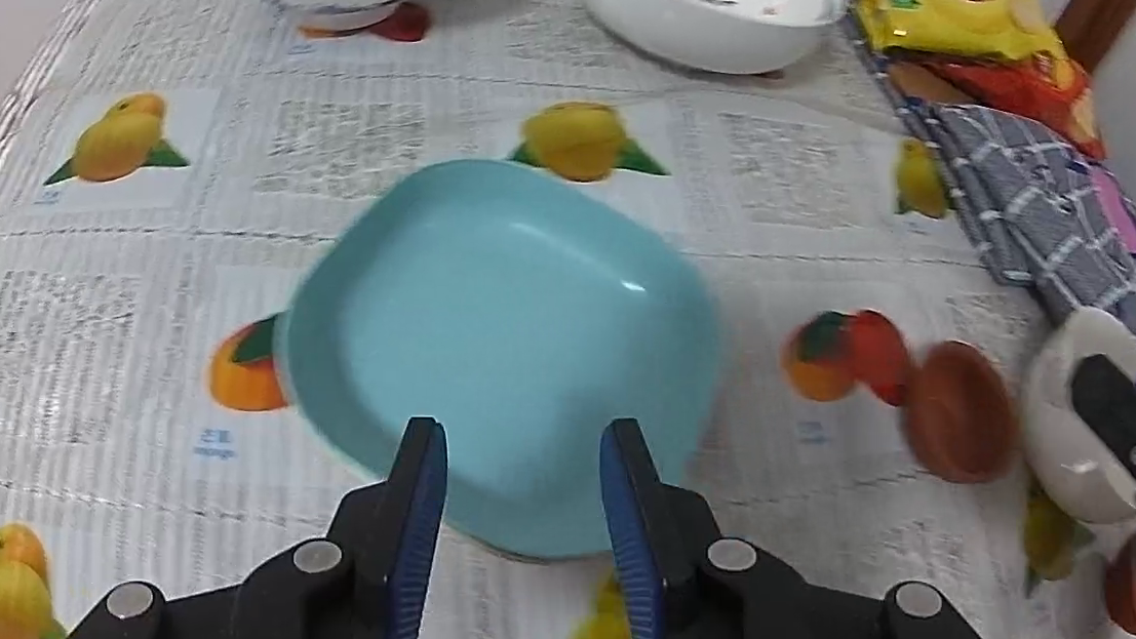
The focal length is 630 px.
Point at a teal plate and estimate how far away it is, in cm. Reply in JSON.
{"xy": [488, 298], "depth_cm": 24.7}
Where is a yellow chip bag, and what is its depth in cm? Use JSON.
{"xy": [916, 2], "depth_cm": 39.0}
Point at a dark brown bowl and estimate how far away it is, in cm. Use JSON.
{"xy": [955, 418], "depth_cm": 24.7}
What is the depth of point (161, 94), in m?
0.306
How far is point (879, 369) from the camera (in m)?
0.274
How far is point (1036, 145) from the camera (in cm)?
34.9
